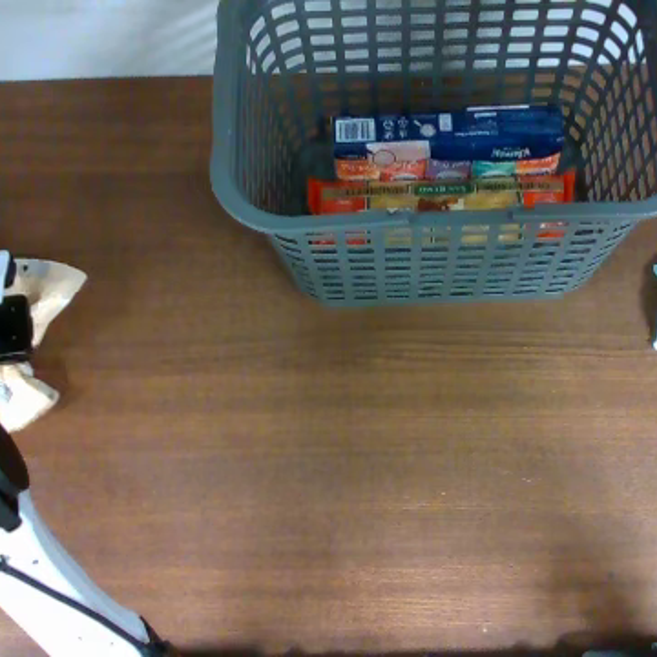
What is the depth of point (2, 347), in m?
0.856
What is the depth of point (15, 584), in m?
0.582
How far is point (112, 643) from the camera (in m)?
0.643
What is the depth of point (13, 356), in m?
0.856
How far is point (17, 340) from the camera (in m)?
0.860
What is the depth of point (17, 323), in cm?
86.6
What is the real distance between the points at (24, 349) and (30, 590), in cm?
33.6
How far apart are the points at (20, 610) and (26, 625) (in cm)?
1.5
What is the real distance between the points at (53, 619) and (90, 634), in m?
0.034
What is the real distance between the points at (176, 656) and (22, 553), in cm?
19.3
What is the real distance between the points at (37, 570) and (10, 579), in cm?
1.8
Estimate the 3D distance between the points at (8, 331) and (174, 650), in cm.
37.7
